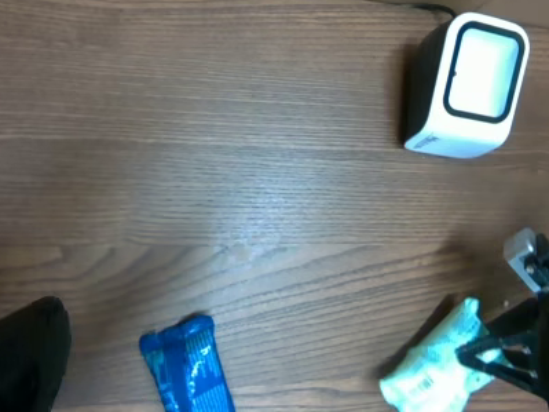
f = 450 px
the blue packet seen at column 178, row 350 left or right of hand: left
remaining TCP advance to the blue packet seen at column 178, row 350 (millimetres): 183
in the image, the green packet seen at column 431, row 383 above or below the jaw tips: below
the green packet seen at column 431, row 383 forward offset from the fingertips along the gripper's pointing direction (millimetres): 199
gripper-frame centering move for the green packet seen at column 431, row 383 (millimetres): right by 118 and down by 276
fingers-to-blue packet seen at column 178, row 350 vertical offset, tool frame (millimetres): down by 217
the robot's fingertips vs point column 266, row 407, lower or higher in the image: higher
